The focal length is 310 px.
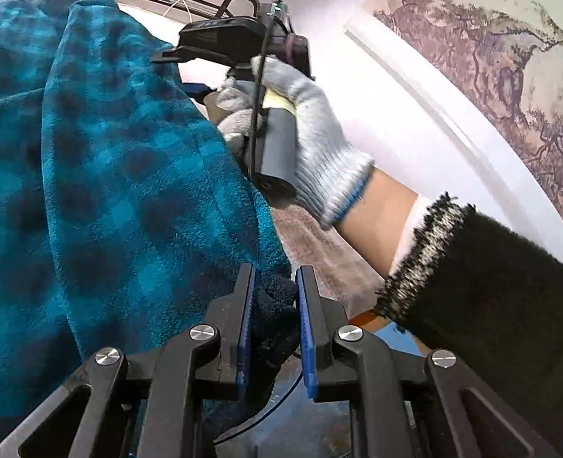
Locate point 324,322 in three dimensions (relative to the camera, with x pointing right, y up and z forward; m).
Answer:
(0.013, -0.028, 0.088)

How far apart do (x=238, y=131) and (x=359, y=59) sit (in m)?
1.162

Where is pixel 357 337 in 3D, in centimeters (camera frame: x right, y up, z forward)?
(2.1, -3.0, 8.0)

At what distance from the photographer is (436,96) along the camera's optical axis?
0.901 m

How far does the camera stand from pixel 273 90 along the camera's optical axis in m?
0.231

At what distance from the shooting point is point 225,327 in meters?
0.085

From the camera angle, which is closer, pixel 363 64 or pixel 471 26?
pixel 471 26

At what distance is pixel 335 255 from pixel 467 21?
1.031m

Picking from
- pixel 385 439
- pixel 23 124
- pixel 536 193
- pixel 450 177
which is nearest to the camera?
pixel 385 439

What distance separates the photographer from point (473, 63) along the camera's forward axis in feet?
2.536

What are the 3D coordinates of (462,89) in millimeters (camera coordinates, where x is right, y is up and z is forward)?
(619, 450, 823)

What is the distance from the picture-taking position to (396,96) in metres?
1.025

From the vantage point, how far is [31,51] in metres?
0.221

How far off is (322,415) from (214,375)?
2.127 feet

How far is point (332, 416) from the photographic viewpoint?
596 millimetres

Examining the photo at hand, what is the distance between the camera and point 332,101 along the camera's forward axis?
1269mm

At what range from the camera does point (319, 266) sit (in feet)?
1.088

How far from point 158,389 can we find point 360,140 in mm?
1236

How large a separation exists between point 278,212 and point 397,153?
0.870m

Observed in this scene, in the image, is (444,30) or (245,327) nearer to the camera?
(245,327)

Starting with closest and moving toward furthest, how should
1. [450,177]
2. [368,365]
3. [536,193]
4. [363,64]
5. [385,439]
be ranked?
[385,439] < [368,365] < [536,193] < [450,177] < [363,64]

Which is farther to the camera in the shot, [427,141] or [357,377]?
[427,141]

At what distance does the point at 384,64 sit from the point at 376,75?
0.191ft
